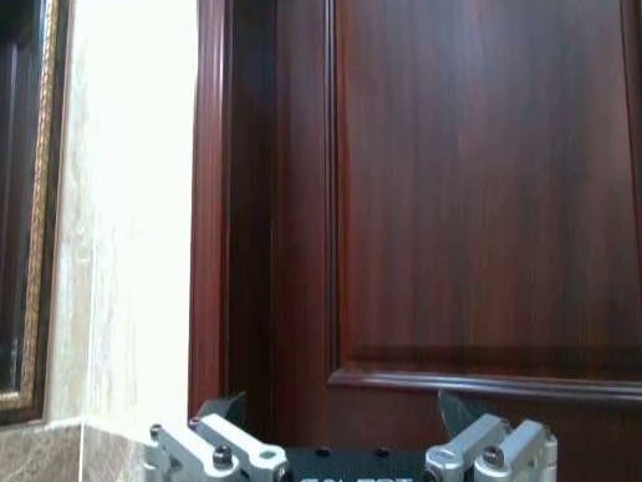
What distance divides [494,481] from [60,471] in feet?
3.089

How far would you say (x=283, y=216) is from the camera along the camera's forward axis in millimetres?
715

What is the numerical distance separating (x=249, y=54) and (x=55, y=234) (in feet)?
1.663

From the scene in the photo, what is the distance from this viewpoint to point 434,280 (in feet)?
1.767

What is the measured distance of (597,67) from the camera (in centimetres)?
45.5

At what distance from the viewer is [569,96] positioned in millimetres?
469

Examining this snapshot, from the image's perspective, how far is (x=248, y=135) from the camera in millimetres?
709

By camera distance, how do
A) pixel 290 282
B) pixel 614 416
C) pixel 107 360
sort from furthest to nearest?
pixel 107 360
pixel 290 282
pixel 614 416

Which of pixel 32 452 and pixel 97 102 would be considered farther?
pixel 97 102

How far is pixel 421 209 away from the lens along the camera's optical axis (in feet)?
1.849

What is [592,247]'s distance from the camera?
17.18 inches

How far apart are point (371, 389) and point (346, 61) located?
0.392 meters

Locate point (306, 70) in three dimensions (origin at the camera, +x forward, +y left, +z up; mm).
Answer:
(722, 24, 225)

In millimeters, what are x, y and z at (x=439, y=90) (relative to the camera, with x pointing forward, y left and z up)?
(568, -166, 157)

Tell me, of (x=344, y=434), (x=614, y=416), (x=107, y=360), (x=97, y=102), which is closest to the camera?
(x=614, y=416)

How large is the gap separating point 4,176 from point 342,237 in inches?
63.97

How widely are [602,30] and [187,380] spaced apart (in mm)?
680

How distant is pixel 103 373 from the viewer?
835mm

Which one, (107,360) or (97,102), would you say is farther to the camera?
(97,102)

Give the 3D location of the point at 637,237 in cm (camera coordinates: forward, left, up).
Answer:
(41.3, -32.7, 0.3)

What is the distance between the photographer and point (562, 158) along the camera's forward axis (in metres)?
0.465

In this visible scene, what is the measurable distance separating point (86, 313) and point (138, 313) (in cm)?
19.4
